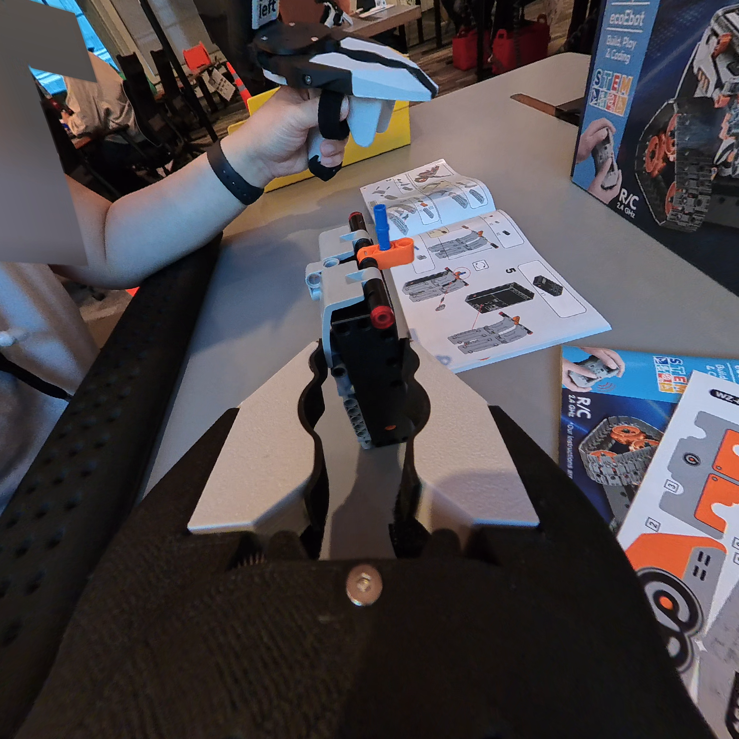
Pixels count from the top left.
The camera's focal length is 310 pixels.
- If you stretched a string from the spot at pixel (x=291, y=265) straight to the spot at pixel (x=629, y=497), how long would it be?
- Roughly 14.0 inches.
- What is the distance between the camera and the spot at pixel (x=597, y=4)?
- Approximately 78.8 inches.
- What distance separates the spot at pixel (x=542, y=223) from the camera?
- I'd estimate 11.6 inches.
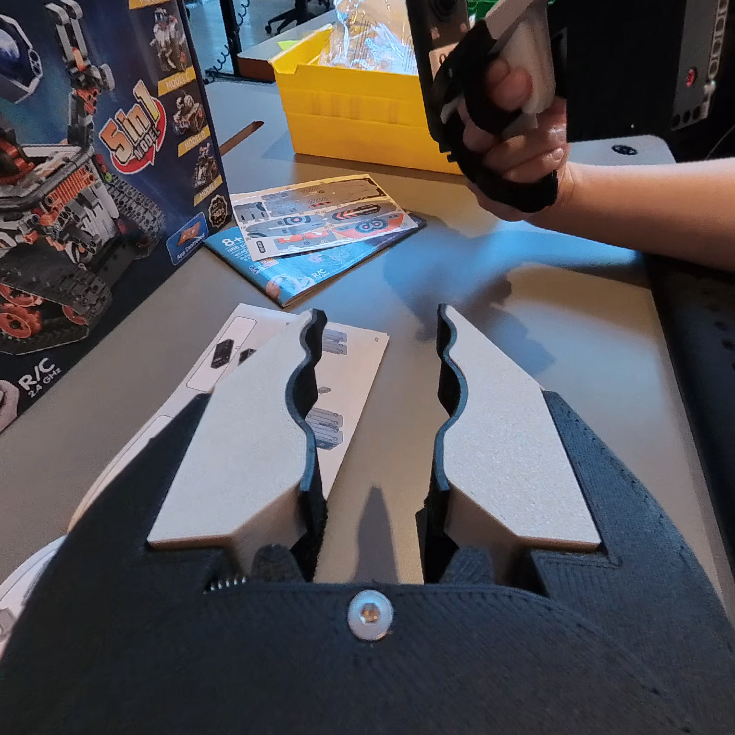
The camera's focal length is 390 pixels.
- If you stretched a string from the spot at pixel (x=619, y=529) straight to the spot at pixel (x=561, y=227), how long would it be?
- Roughly 13.4 inches.
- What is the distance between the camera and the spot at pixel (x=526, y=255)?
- Approximately 14.4 inches.
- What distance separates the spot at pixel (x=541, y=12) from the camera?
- I'd estimate 7.3 inches.
